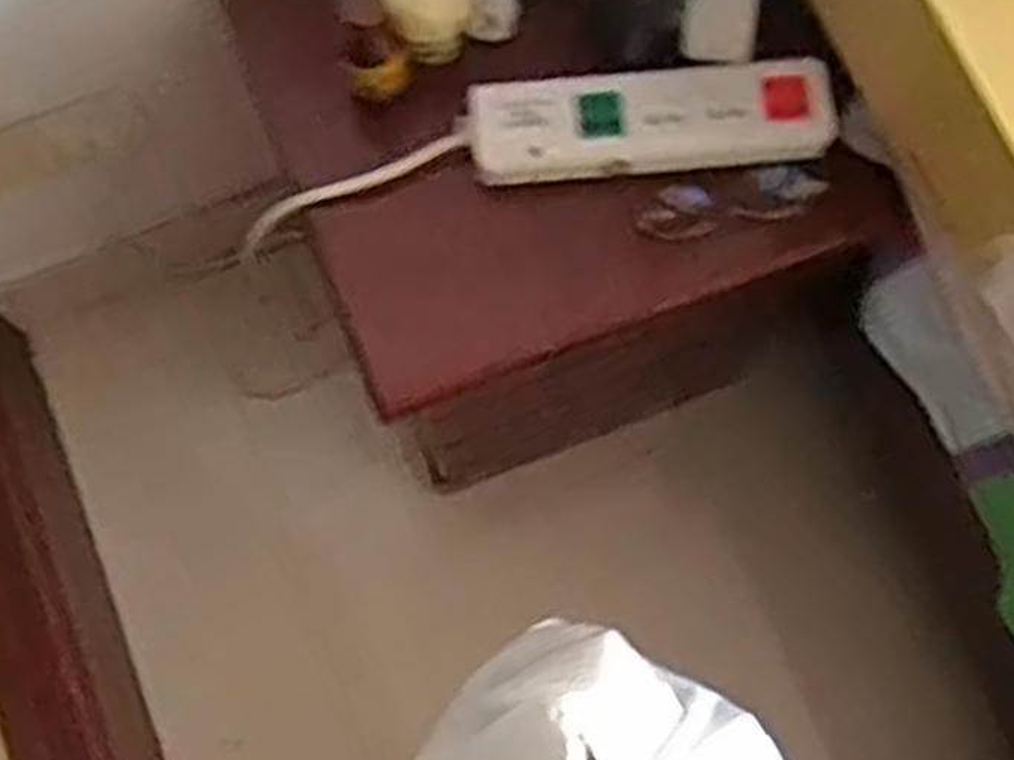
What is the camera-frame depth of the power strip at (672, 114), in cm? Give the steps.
Opposite edges: (466, 138), (835, 107)
True size across the line of sight ≈ 25.8 cm
Size in pixels = √((835 - 466)² + (138 - 107)²) = 370 px
Focal length ≈ 1170 px
Depth = focal length · true size / size in pixels = 1170 · 25.8 / 370 = 81.6 cm
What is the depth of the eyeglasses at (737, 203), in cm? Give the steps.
Opposite edges: (636, 217), (829, 185)
True size across the line of sight ≈ 13.8 cm
Size in pixels = √((829 - 636)² + (217 - 185)²) = 196 px
Depth = focal length · true size / size in pixels = 1170 · 13.8 / 196 = 82.4 cm
